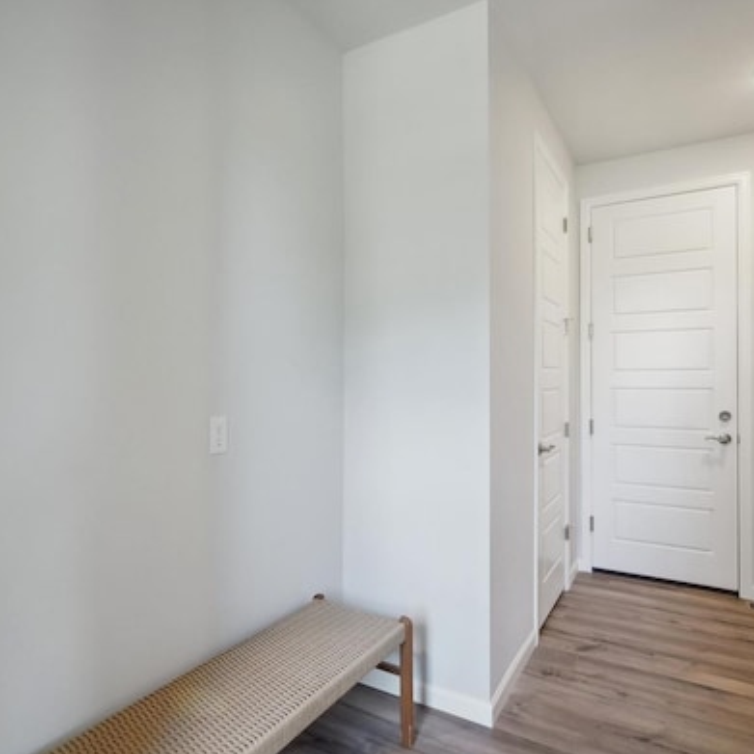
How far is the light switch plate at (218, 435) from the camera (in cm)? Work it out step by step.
Edge pixels: (218, 415), (218, 454)
Actual span ≈ 12.9 cm
Span in pixels = 454 − 415 = 39 px
Focal length ≈ 490 px
Distance from the camera = focal length × actual span ÷ span in pixels = 490 × 12.9 ÷ 39 = 162.1 cm
